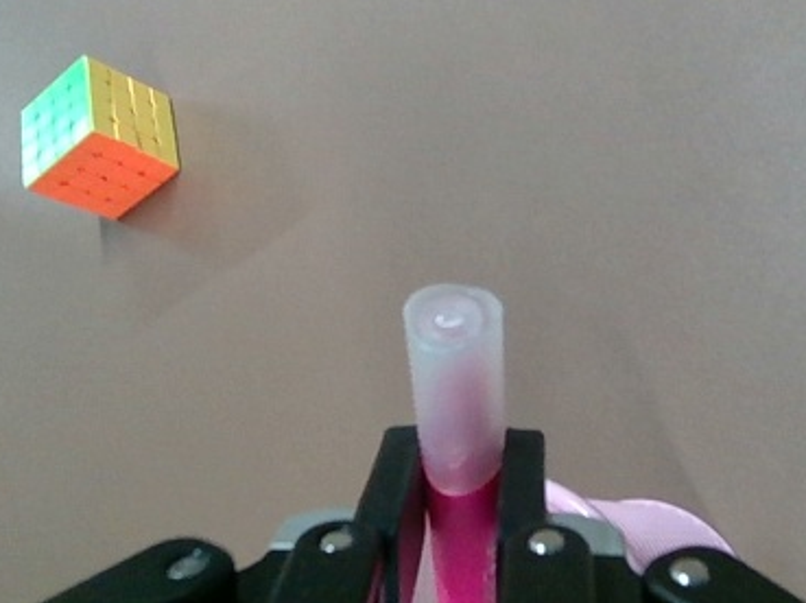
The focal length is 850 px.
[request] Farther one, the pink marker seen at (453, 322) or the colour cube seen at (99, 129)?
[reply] That would be the colour cube.
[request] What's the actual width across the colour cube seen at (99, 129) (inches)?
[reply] I'd estimate 3.7 inches.
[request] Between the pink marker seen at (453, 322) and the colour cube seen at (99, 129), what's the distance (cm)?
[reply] Around 38.6 centimeters.
